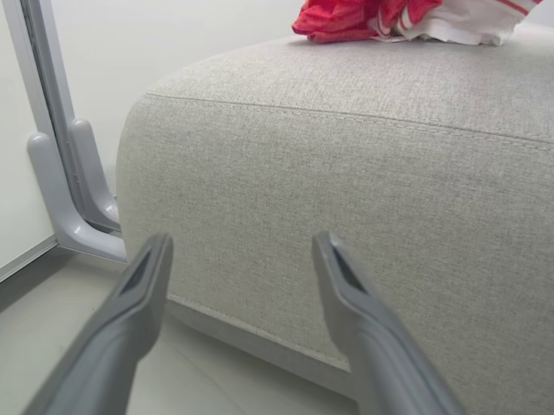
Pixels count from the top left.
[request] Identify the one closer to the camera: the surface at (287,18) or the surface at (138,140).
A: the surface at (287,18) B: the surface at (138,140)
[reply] B
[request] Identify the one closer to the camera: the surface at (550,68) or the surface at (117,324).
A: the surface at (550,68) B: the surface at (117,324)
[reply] B
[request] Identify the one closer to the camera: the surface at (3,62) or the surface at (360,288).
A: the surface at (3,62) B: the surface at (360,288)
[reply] B
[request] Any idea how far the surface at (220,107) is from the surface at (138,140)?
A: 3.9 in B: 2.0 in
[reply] A
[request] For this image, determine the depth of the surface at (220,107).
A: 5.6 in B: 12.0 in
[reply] B
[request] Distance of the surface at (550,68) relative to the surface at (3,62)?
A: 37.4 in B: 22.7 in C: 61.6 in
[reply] B
